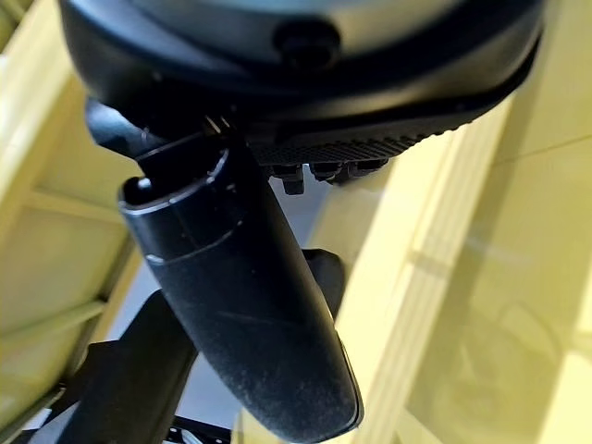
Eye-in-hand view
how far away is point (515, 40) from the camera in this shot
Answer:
Approx. 5.2 cm
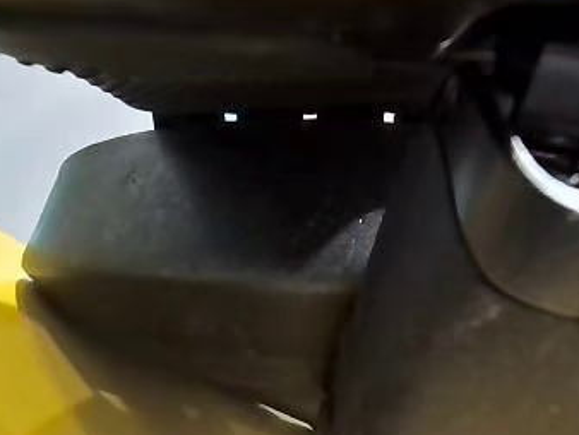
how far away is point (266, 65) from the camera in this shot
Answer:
Approx. 6.1 cm
